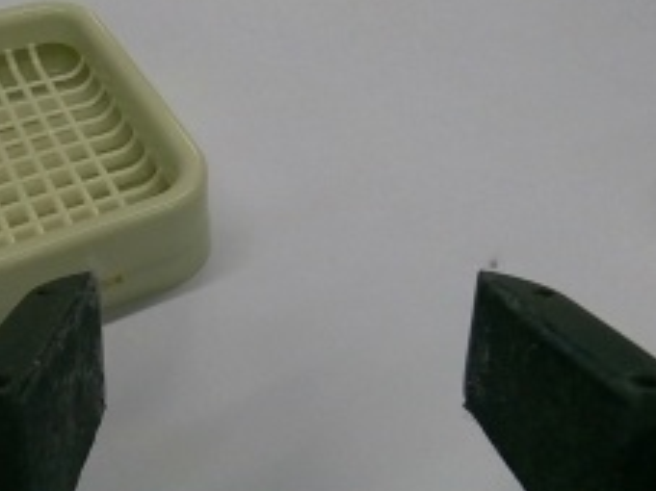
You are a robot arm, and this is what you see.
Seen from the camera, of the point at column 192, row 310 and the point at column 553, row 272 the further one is the point at column 553, row 272.
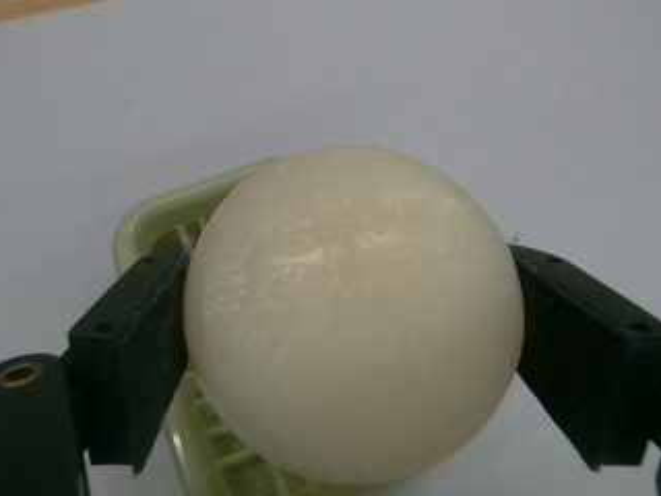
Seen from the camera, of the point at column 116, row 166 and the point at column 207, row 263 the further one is the point at column 116, row 166.
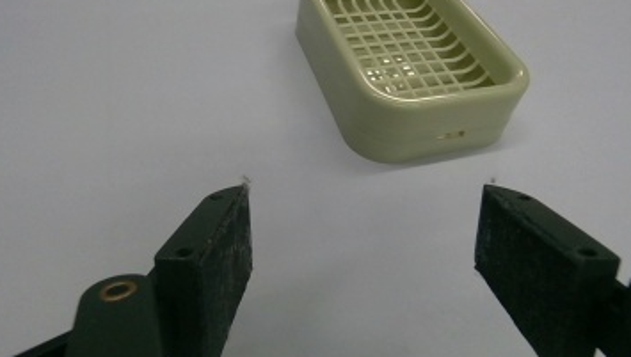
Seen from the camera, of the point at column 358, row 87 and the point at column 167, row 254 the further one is the point at column 358, row 87.
